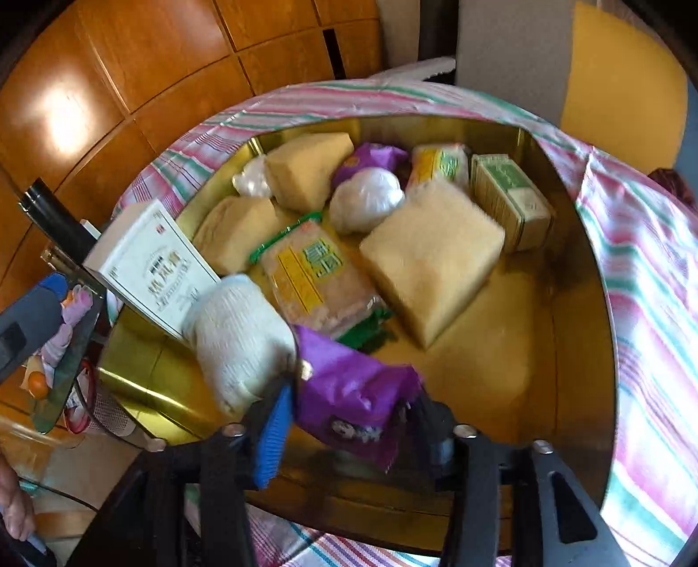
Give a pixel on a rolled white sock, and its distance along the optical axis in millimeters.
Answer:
(237, 338), 119 millimeters

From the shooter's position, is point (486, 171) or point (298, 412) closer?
point (298, 412)

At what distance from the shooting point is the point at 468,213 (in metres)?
0.130

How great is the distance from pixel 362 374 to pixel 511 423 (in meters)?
0.086

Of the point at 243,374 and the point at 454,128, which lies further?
the point at 454,128

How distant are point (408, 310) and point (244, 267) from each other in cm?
13.5

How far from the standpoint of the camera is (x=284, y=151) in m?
0.203

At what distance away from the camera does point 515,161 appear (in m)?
0.193

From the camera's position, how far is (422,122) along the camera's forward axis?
0.207 metres

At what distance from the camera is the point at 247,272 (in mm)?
204

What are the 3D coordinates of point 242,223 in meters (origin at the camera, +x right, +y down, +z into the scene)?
(-0.078, -0.045, 0.186)

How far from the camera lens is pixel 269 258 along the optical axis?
18.3 centimetres

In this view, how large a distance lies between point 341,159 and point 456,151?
9.9 cm

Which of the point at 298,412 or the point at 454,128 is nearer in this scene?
the point at 298,412

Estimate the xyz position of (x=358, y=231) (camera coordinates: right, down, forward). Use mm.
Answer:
(7, -35, 182)

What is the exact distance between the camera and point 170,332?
0.459 feet

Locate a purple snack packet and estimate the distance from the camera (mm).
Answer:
[349,404], 93 mm

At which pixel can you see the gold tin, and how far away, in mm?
(482, 373), 128 mm

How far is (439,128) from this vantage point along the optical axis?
20.5cm

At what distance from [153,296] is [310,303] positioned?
0.092 meters
